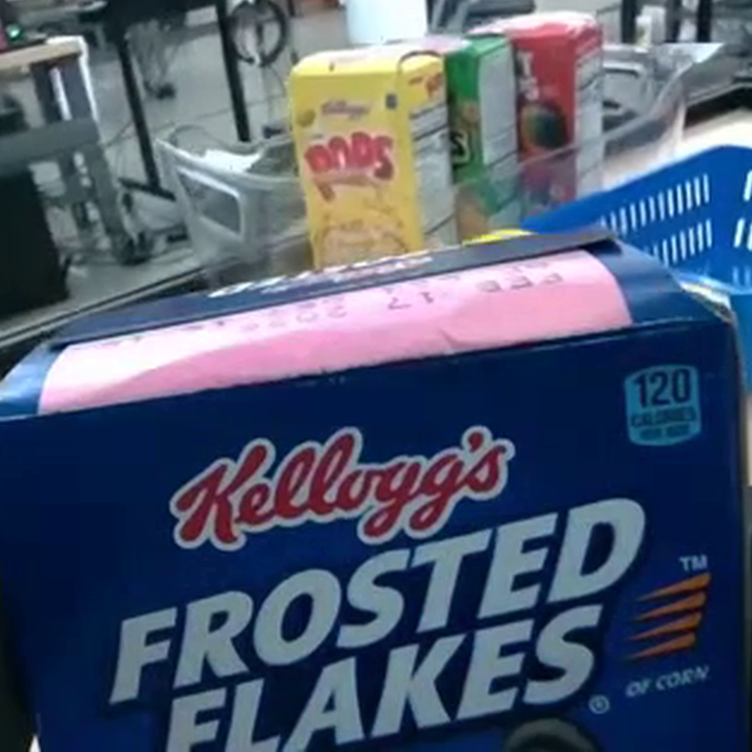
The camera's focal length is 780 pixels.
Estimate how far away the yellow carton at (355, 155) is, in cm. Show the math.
Physical span ≈ 8.1 cm
Endpoints: (299, 162), (446, 146)
Apparent span = √((446 − 299)² + (162 − 146)²) = 148 px
Depth = focal length × physical span / apparent span = 780 × 8.1 / 148 = 42.7 cm
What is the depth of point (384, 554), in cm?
6.7
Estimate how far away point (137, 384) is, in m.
0.068
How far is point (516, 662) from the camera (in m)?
0.068
